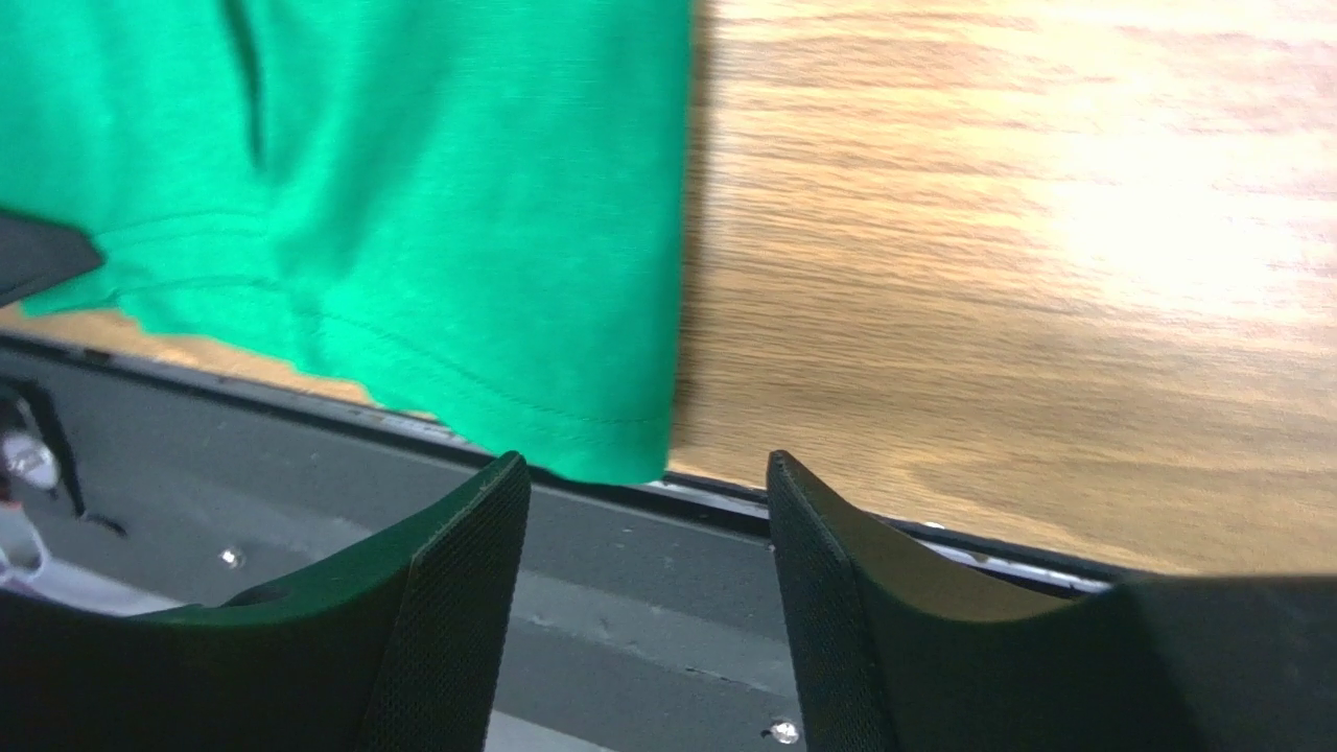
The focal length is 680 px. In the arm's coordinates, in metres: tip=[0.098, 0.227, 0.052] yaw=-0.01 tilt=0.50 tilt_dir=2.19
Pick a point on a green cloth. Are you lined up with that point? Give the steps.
Green cloth: pixel (364, 179)
Where the gripper would land: (703, 384)
Gap right in the image ≈ -0.092 m
Gap up in the image ≈ 0.053 m
Image right, in the arm's axes = (cos(yaw), sin(yaw)) = (cos(-0.01), sin(-0.01)) = (1.000, -0.010)
Image up, in the arm's axes = (-sin(yaw), cos(yaw)) = (0.010, 1.000)
Move = gap right * image right + gap up * image up = -0.092 * (1.000, -0.010) + 0.053 * (0.010, 1.000) = (-0.091, 0.054) m
Goal = tip + move = (0.098, 0.227) + (-0.091, 0.054) = (0.007, 0.281) m
Length of the move = sqrt((-0.091)^2 + 0.054^2) = 0.106 m
Lined up (within 0.02 m)? 0.106 >= 0.02, so no
